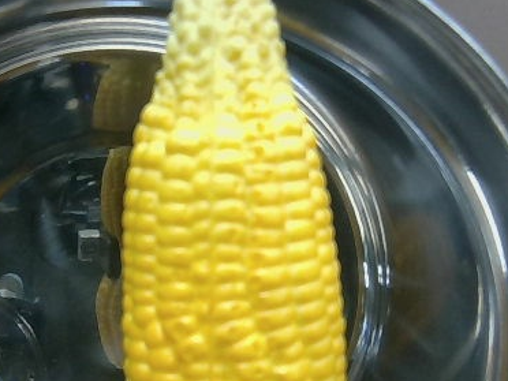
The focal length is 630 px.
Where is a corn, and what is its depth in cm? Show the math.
Pixel: (234, 322)
Endpoints: (123, 256), (335, 253)
Size in the image = √((335 − 123)² + (256 − 253)²) = 212 px
Real size ≈ 4.1 cm
Distance = focal length × real size ÷ size in the image = 630 × 4.1 ÷ 212 = 12.2 cm
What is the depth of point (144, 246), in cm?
11.8
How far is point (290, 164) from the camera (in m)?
0.115
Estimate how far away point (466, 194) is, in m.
0.178
